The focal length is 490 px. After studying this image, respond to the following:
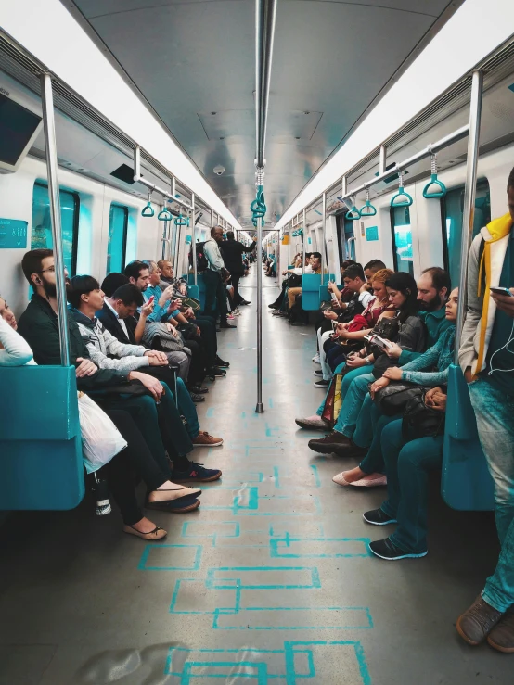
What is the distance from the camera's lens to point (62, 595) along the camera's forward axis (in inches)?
87.8

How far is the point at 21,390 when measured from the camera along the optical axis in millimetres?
2096

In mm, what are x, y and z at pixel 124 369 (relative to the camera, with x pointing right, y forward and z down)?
(-914, 3412, 186)

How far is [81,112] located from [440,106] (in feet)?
7.58

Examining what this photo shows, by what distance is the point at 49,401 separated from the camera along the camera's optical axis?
6.89 feet

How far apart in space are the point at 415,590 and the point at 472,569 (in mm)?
355

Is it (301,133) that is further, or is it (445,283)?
(301,133)

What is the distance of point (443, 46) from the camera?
287 centimetres

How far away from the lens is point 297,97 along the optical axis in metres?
4.11

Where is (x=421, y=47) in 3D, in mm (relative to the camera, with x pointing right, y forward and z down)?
(1007, 3018, -1805)

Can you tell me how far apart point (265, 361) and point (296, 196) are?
5657 mm

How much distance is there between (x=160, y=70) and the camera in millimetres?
3490

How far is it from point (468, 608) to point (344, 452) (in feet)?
5.39

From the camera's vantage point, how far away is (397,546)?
252 centimetres

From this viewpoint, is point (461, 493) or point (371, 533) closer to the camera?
point (461, 493)

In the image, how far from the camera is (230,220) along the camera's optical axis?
20156 mm

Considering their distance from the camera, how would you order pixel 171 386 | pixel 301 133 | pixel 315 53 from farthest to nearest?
1. pixel 301 133
2. pixel 171 386
3. pixel 315 53

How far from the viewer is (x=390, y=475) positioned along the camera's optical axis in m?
2.75

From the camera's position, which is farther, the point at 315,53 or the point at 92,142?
the point at 92,142

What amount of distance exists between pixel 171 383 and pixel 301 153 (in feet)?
13.1

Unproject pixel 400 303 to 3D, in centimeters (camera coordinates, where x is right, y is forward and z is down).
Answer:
(109, 377, -30)

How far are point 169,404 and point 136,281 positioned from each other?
200cm

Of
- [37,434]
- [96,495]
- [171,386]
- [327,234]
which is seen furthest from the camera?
[327,234]
